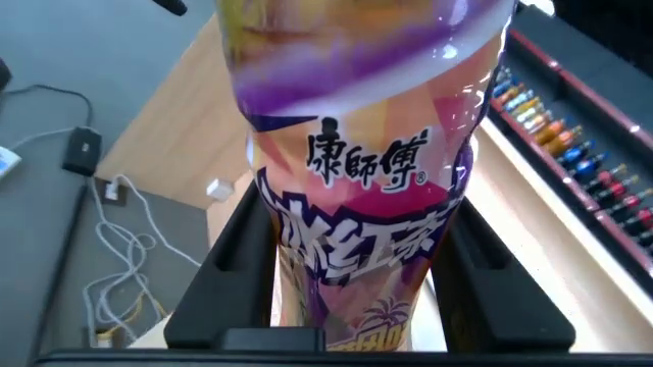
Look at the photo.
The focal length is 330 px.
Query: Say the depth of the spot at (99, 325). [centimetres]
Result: 98.3 centimetres or so.
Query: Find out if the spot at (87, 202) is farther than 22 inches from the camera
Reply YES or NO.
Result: YES.
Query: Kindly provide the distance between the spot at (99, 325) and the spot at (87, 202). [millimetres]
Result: Approximately 450 millimetres.
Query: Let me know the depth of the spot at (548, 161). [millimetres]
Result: Approximately 666 millimetres.
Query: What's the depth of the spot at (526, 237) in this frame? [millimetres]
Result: Around 702 millimetres.
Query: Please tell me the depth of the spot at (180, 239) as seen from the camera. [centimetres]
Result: It's roughly 135.4 centimetres from the lens.
